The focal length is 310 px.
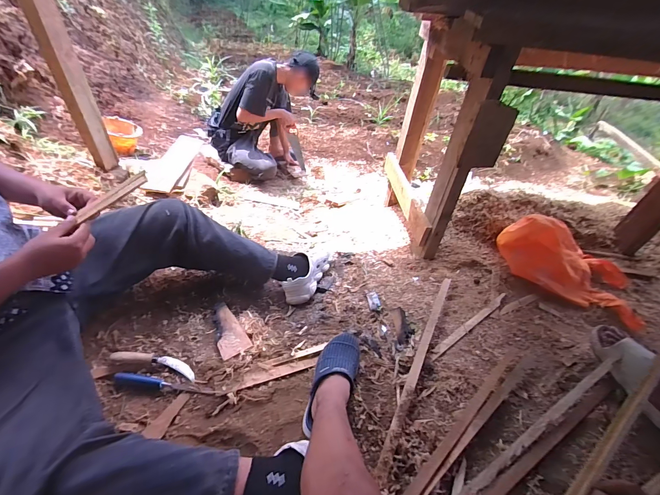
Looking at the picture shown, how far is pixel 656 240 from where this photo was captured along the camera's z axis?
1313 mm

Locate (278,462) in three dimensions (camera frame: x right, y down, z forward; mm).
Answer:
(-97, 406, 595)

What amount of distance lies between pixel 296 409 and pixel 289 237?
83.4cm

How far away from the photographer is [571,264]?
1.162 metres

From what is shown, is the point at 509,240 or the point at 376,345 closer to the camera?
the point at 376,345

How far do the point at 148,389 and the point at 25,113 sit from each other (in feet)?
5.931

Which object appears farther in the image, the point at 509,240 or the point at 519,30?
the point at 509,240

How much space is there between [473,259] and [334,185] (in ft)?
4.800

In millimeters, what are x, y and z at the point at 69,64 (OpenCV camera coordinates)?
(-936, -659, 1131)

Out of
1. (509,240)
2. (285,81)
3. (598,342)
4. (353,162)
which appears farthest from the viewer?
(353,162)

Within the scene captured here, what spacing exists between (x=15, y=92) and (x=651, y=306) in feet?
10.448

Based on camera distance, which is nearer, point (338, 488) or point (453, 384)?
point (338, 488)

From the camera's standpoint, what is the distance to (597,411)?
0.830 metres

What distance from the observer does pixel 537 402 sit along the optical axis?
833 mm

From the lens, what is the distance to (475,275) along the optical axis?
1.136 metres

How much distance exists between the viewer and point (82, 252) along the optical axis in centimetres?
64.1

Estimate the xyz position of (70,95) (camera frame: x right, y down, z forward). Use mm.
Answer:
(-983, -574, 1189)

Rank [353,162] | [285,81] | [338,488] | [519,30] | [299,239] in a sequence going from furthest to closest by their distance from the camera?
[353,162] > [285,81] > [299,239] > [519,30] > [338,488]

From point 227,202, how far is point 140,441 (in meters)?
1.302

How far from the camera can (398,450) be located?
700 millimetres

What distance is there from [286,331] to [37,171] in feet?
3.890

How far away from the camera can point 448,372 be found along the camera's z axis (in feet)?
2.872

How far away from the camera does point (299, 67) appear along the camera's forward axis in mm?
1963
